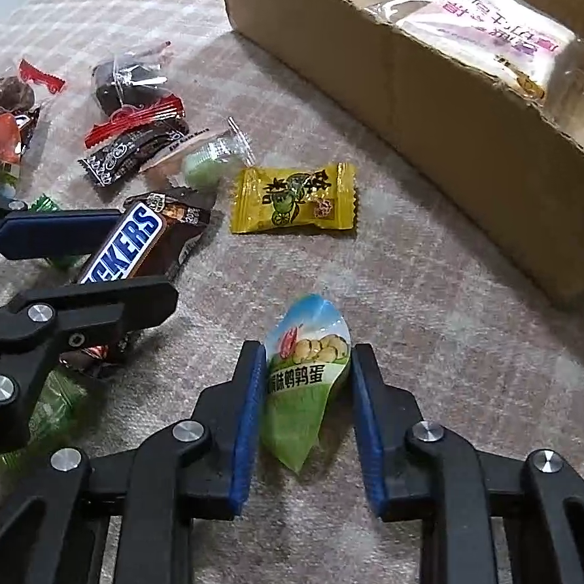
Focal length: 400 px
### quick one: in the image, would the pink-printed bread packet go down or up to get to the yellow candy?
down

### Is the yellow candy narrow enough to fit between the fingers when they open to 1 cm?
no

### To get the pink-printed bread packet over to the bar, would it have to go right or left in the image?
left

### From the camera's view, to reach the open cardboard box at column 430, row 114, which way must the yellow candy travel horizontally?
right

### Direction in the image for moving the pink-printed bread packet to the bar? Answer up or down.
down

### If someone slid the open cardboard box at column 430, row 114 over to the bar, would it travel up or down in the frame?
down

